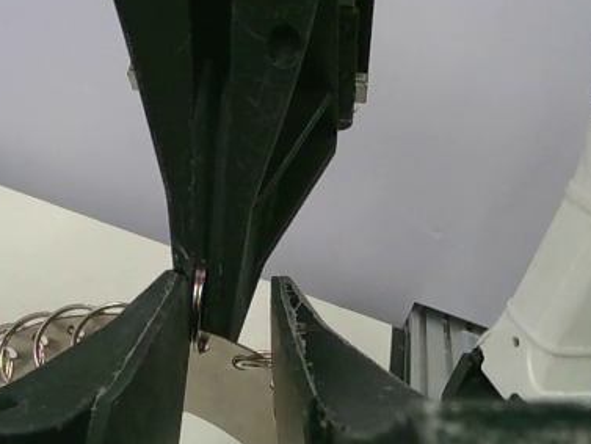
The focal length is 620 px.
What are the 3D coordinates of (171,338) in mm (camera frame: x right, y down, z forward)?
(-23, 22, 115)

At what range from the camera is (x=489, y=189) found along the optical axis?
27.57 inches

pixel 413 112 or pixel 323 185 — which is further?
pixel 323 185

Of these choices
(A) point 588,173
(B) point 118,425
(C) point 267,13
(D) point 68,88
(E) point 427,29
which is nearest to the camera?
(B) point 118,425

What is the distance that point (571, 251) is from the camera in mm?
381

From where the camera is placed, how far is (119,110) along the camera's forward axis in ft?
2.423

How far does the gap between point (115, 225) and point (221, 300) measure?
2.225ft

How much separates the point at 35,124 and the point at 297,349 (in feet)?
2.497

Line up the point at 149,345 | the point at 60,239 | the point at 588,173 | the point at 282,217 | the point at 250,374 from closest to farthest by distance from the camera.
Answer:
the point at 149,345 < the point at 250,374 < the point at 282,217 < the point at 588,173 < the point at 60,239

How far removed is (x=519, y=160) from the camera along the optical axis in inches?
26.86

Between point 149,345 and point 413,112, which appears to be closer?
point 149,345

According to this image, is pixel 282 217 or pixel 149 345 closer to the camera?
pixel 149 345

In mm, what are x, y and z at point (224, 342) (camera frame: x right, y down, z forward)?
(-19, 31, 160)

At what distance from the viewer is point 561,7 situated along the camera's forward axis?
61.4cm

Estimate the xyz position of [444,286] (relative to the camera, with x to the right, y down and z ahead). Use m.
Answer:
(0.177, 0.077, 0.757)

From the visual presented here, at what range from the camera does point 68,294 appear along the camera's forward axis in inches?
23.84

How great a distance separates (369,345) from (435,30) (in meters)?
0.340

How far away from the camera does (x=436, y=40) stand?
2.117 feet

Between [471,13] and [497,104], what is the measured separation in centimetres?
9.9

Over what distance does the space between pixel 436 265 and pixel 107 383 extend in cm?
69.5

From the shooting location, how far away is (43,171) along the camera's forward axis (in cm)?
79.0

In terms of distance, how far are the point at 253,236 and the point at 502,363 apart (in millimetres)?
316

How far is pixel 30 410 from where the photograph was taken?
0.069 metres
